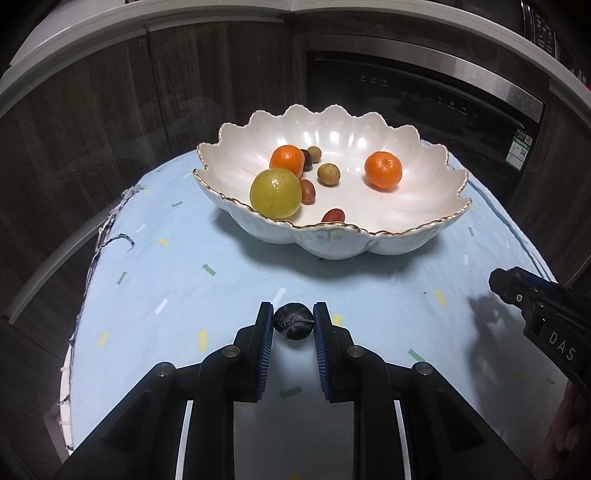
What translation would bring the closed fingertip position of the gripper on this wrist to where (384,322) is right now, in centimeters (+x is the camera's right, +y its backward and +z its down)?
(6.8, -2.2, 1.8)

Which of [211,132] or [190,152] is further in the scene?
[211,132]

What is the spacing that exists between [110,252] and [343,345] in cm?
25.0

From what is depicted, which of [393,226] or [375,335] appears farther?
[393,226]

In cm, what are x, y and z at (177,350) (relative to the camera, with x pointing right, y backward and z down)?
(-8.3, -13.7, 7.1)

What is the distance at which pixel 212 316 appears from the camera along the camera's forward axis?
157mm

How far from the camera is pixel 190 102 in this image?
0.36 m

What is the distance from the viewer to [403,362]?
0.427 feet

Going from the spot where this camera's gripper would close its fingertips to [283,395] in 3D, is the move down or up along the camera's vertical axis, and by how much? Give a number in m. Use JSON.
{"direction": "down", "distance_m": 0.055}

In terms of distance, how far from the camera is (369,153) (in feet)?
0.95

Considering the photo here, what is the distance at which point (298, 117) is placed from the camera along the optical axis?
0.30m

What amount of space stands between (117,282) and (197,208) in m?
0.12

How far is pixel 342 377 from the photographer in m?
0.07

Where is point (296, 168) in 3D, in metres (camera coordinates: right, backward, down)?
(0.004, -0.235, -0.090)

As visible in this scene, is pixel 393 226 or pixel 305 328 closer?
pixel 305 328

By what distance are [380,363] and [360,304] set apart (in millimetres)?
99

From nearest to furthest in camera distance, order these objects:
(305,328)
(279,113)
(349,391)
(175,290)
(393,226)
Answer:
(349,391)
(305,328)
(175,290)
(393,226)
(279,113)

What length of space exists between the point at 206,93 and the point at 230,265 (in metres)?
0.42

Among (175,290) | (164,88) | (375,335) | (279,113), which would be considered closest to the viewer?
(375,335)

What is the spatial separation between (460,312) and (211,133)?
55.4cm

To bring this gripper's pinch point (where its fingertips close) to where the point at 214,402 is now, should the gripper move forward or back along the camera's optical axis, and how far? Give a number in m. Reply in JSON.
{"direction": "back", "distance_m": 0.081}

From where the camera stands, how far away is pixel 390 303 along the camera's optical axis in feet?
0.53

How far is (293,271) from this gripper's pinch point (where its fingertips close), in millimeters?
57

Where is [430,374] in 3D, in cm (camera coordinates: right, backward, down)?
(4.6, -5.7, 4.1)

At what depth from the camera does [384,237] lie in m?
0.13

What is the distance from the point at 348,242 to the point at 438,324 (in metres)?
0.10

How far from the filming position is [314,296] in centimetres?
16.9
